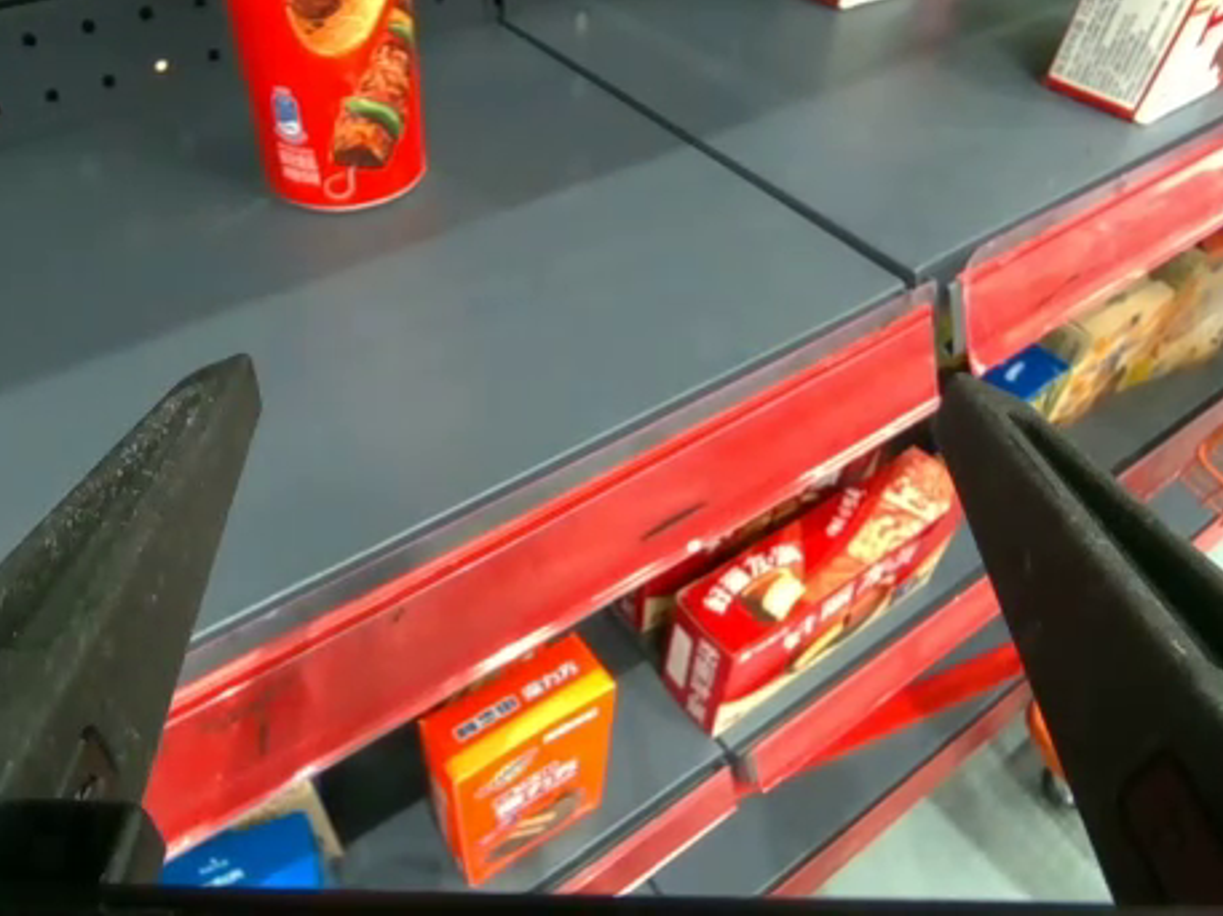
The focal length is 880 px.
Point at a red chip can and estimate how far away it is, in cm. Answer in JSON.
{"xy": [322, 4], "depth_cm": 29.3}
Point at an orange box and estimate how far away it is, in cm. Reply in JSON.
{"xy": [517, 737], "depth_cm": 47.1}
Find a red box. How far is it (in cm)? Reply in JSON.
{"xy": [833, 566], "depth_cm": 62.1}
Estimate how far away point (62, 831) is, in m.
0.07
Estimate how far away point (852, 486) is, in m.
0.66
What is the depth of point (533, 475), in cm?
26.0
